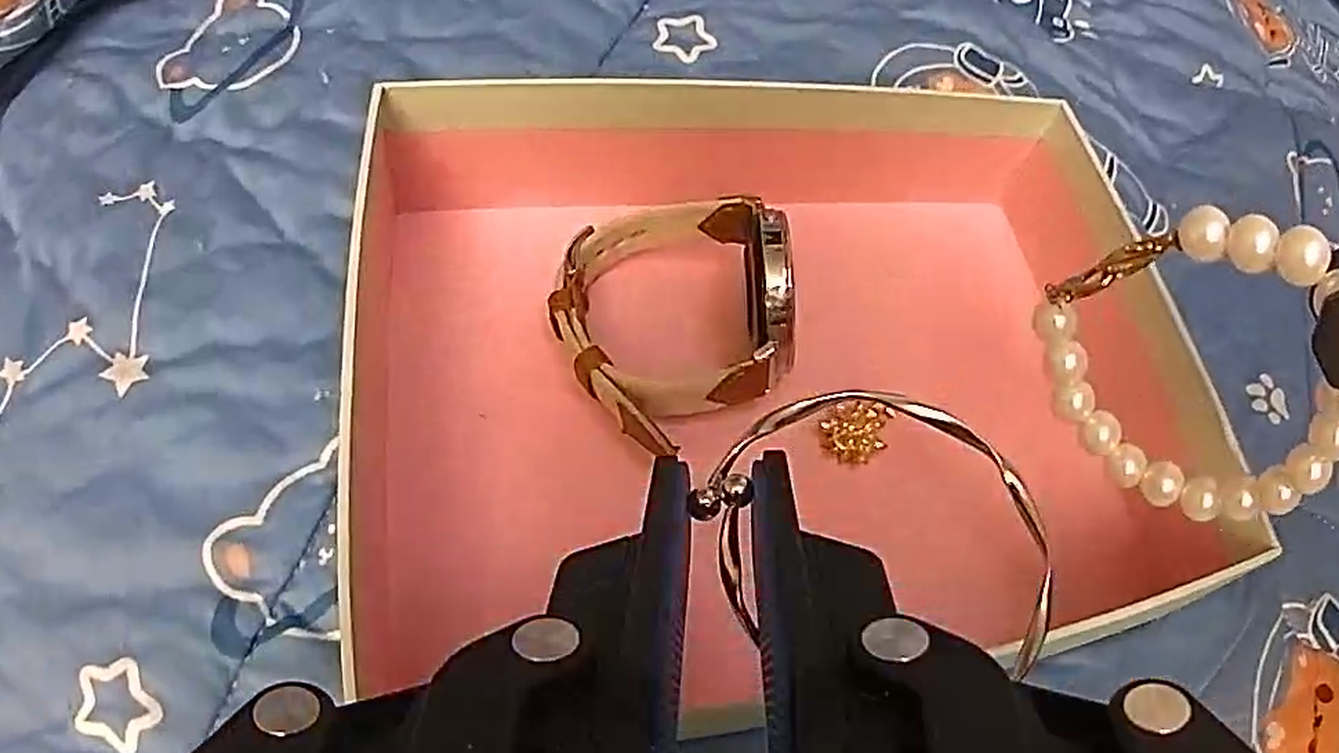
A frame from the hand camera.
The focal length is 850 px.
Estimate, in the real 3D scene, the distance from the box at [931, 210] to the watch at [746, 223]. Answer in mm. Return JSON. -> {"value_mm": 81}
What would you say the width of the watch is, in mm? Return JSON. -> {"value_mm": 55}
